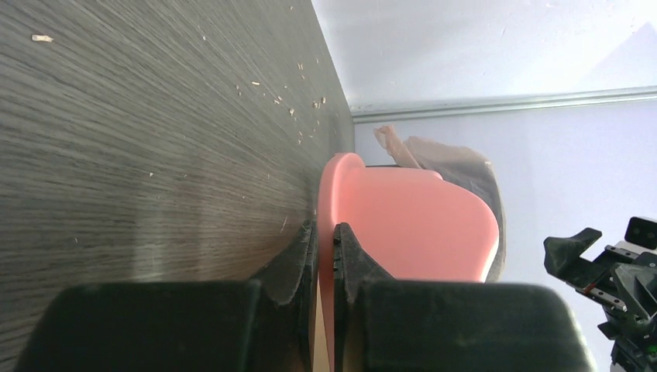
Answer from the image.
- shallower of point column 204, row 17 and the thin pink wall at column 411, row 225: the thin pink wall at column 411, row 225
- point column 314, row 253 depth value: 10.7 centimetres
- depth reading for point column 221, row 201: 20.1 centimetres
